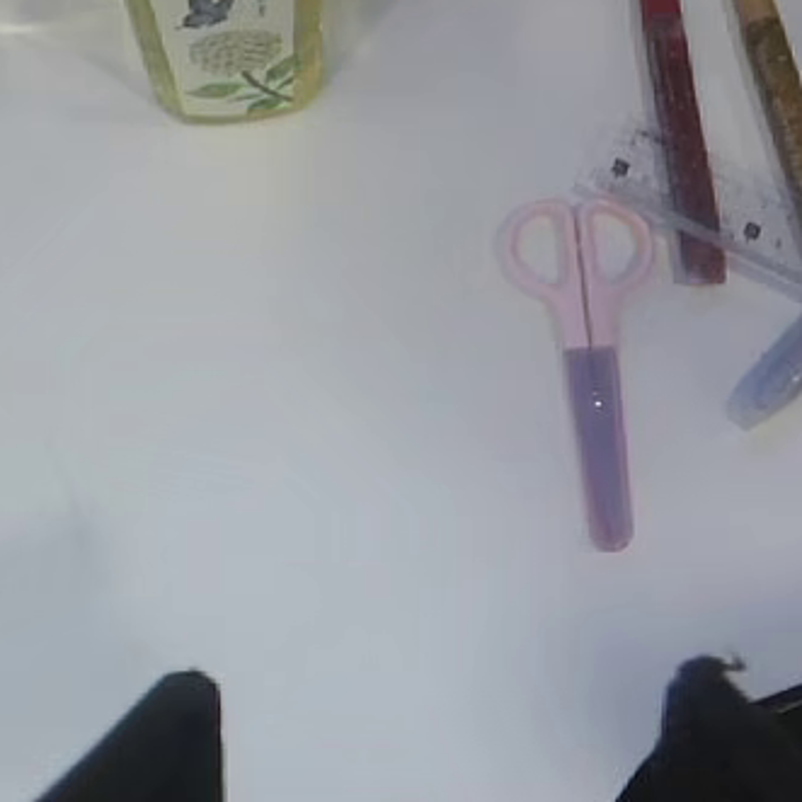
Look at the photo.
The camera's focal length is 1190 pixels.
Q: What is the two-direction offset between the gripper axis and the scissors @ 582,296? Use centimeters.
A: 5.1 centimeters right and 2.9 centimeters down
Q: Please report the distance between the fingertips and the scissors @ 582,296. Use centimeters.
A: Around 30.5 centimeters
